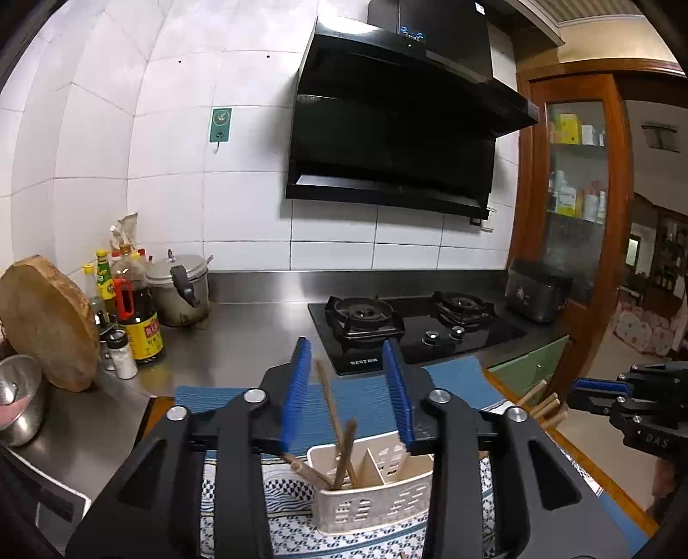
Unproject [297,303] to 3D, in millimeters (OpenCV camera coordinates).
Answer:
(-183, 97, 978)

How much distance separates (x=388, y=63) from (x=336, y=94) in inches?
9.23

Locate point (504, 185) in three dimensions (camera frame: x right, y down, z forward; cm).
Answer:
(83.6, -49.0, 116.7)

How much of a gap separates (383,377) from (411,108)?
90.8 centimetres

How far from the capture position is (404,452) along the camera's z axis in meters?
0.265

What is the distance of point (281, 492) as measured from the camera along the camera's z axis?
0.274 m

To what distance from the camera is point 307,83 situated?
2.239 ft

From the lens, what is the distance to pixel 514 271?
1025mm

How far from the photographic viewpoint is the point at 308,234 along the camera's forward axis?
3.163 ft

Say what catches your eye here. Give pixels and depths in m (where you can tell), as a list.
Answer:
- steel bowl [17, 400]
- white slotted utensil caddy [374, 494]: 0.185 m

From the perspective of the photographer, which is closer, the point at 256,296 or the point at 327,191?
the point at 327,191

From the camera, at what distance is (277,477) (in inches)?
11.80

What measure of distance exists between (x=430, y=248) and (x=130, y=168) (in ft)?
4.228

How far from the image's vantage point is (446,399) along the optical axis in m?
0.076

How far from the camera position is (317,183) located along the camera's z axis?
872 millimetres

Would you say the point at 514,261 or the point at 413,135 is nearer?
the point at 413,135

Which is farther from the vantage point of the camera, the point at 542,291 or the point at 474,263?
the point at 474,263

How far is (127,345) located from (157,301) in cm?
23.2
